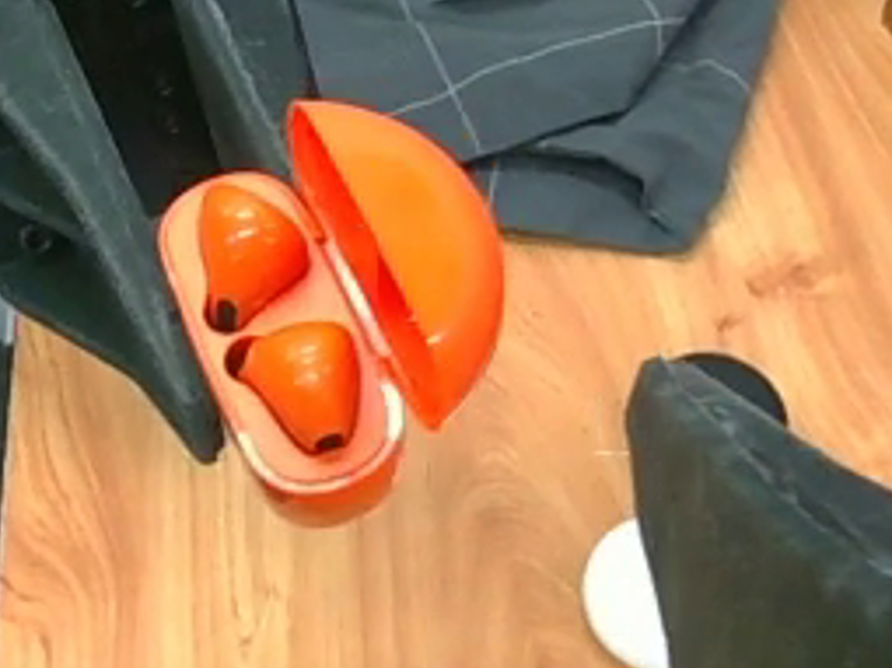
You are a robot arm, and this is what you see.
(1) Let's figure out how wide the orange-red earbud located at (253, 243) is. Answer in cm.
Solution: Roughly 1.4 cm
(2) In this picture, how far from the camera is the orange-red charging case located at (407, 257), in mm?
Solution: Roughly 161 mm
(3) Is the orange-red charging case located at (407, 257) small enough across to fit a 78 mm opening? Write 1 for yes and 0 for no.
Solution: 1
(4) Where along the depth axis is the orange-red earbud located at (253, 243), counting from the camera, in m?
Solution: Roughly 0.173 m
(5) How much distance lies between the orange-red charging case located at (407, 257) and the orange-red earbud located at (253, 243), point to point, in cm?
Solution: Roughly 2.3 cm
